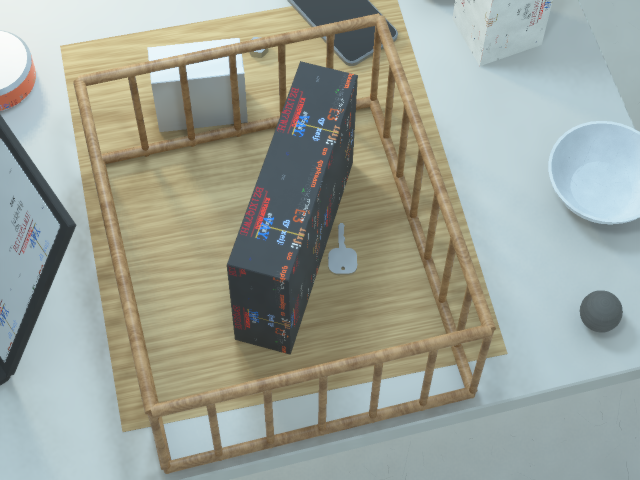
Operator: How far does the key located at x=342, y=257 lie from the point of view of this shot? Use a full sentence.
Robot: From the lens, the key located at x=342, y=257 is about 1.33 m away.
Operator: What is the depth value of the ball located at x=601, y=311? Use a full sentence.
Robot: The ball located at x=601, y=311 is at a depth of 1.26 m.
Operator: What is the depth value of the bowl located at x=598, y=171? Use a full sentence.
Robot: The camera is separated from the bowl located at x=598, y=171 by 1.37 m.
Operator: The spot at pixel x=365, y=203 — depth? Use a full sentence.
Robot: Looking through the camera, the spot at pixel x=365, y=203 is about 1.36 m away.
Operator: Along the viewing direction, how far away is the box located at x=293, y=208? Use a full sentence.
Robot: The camera is separated from the box located at x=293, y=208 by 1.18 m.
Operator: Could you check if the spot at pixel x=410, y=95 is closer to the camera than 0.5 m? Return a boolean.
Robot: false
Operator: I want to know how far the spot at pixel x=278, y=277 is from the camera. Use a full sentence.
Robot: The spot at pixel x=278, y=277 appears at a camera distance of 1.14 m.
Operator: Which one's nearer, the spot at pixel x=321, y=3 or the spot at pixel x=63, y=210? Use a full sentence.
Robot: Looking at the spot at pixel x=321, y=3 and the spot at pixel x=63, y=210, the camera sits closer to the spot at pixel x=63, y=210.
